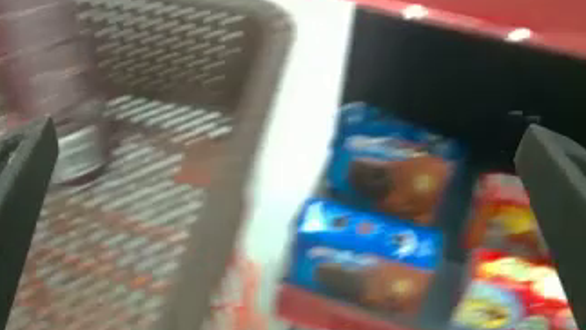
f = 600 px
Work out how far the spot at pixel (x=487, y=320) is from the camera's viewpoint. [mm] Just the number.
606
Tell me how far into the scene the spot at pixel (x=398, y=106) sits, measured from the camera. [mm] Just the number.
674
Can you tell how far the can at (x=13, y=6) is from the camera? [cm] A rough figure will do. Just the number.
24
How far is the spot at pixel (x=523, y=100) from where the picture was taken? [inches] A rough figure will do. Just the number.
25
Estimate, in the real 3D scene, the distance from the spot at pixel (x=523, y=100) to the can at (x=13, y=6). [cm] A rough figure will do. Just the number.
52
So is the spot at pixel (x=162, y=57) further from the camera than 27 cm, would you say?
Yes
